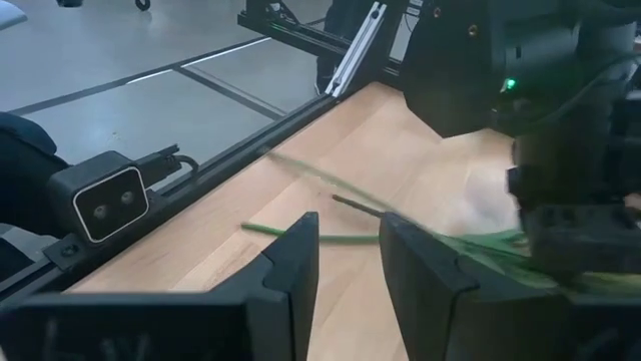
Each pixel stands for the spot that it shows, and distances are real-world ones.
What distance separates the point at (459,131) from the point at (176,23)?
Around 124.3 inches
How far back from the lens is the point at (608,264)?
Around 6.0 inches
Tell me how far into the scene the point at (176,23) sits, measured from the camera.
Around 108.4 inches
